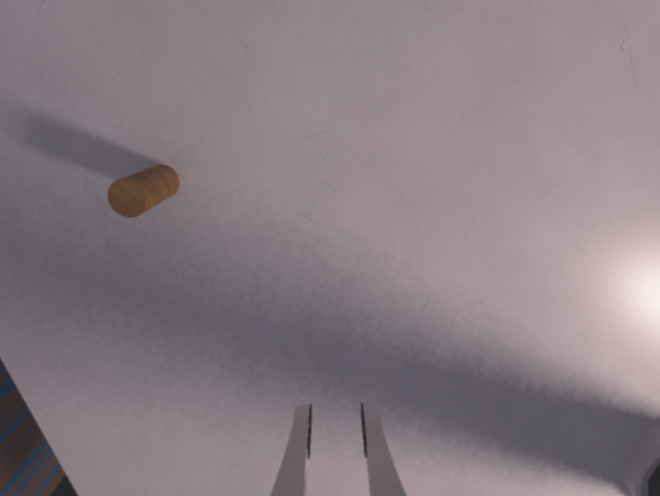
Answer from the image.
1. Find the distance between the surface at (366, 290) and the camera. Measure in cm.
about 34.0 centimetres
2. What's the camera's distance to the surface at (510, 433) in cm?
about 37.5 centimetres
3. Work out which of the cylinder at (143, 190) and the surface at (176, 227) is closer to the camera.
the cylinder at (143, 190)
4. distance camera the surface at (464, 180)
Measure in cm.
about 31.3 centimetres
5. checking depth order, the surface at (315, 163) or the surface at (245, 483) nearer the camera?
the surface at (315, 163)
